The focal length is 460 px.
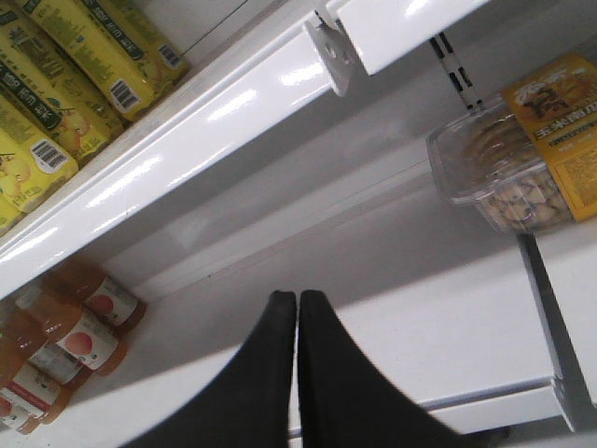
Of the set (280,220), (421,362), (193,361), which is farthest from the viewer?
(280,220)

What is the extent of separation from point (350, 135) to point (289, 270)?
0.213 metres

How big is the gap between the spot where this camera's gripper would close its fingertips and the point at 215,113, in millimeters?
151

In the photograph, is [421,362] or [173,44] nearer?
[421,362]

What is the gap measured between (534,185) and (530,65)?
0.686ft

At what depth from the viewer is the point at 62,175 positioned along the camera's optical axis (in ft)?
1.464

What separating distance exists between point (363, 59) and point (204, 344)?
58.8 cm

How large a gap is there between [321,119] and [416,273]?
0.794 ft

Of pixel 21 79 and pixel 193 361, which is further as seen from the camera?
pixel 193 361

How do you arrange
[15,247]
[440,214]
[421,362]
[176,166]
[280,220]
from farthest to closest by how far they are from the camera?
1. [280,220]
2. [440,214]
3. [421,362]
4. [15,247]
5. [176,166]

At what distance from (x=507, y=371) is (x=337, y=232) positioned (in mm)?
343

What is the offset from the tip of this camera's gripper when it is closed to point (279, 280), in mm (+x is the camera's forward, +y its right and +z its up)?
(556, -27, -74)

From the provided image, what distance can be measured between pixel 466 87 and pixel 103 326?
2.367 ft

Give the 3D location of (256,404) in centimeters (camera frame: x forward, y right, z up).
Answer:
(6.9, -0.6, -2.9)

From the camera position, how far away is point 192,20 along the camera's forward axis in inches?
22.22

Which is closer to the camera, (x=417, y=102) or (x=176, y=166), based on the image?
(x=176, y=166)

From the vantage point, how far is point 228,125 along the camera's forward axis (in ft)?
0.790

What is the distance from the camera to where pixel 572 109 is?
1.229 feet

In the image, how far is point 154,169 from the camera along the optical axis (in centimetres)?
27.0

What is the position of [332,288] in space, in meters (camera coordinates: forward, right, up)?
(0.577, 0.044, -0.099)

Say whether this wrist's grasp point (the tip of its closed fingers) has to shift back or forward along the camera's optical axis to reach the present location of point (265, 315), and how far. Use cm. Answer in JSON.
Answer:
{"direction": "back", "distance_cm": 1.9}

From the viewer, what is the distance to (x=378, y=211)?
0.636m

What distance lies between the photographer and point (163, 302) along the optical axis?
0.898m

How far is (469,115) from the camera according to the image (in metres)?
0.491

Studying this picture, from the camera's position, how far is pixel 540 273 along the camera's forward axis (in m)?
0.410

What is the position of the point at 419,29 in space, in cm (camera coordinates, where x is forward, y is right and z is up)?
(17.0, 4.5, 6.6)

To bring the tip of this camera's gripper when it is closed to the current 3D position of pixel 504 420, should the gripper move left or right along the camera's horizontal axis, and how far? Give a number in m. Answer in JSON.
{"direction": "right", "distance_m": 0.154}
